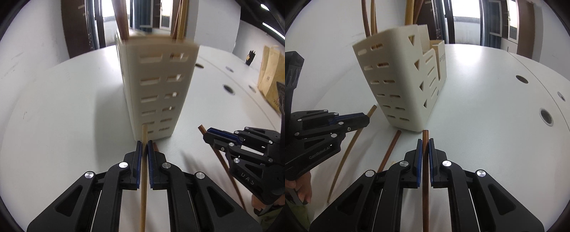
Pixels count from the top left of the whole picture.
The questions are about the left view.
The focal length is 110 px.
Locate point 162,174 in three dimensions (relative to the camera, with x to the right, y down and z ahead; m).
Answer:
(0.014, 0.042, 0.073)

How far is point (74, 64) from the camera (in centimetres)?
47.2

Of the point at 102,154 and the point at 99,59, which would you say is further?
the point at 99,59

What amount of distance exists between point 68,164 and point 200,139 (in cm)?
27.4

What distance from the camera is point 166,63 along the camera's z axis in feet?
0.30

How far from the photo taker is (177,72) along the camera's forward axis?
104 millimetres

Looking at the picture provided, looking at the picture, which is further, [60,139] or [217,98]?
[217,98]

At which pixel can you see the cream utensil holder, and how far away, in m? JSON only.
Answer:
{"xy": [155, 92], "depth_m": 0.105}

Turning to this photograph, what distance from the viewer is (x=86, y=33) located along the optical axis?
4.285 feet

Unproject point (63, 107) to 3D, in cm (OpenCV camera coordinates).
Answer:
(-24.0, -3.1, 25.9)

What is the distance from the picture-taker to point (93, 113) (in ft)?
0.80

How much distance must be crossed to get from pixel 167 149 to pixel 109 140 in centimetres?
11.3

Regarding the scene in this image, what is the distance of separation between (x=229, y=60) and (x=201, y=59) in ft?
1.56

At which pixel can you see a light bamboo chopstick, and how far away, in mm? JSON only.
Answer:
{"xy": [144, 178], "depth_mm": 110}

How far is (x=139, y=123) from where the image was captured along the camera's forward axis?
0.456 feet

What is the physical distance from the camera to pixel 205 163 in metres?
0.17

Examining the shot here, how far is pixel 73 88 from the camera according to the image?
1.035 feet

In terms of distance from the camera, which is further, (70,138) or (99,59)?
(99,59)

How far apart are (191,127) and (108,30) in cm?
328.2
